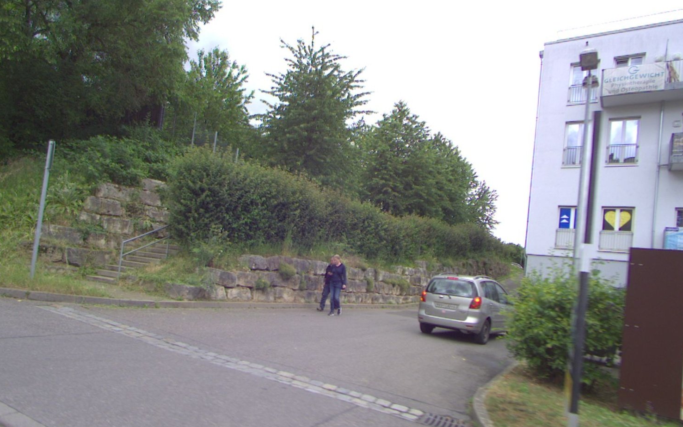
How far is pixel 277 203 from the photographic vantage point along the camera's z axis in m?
14.1

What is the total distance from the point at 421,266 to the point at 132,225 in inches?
655

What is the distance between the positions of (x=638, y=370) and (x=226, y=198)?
380 inches

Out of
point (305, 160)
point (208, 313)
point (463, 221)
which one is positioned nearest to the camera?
point (208, 313)

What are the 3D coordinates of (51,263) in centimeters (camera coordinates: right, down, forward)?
(-747, 121, 1120)

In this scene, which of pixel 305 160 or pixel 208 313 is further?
pixel 305 160

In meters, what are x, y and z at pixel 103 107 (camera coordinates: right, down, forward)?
(-8.70, -3.71, 16.37)

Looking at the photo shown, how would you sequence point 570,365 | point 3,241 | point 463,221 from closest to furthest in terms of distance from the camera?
1. point 570,365
2. point 3,241
3. point 463,221

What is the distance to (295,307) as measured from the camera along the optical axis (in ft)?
44.8

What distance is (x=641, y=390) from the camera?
6105mm

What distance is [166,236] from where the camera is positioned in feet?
48.5

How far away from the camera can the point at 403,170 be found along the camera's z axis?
119ft

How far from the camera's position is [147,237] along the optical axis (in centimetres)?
1407

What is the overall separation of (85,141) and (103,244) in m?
6.88

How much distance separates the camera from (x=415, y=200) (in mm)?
34219

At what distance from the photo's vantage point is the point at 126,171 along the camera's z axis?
14563 mm

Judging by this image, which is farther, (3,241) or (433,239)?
(433,239)

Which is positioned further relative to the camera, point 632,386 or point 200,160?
point 200,160

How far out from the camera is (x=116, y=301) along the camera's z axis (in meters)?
8.65

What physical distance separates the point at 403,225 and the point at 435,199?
40.4 feet

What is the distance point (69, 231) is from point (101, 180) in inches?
104

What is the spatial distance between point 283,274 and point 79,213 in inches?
236

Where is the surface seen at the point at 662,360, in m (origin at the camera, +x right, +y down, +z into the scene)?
(4.14, 1.84, 6.09)
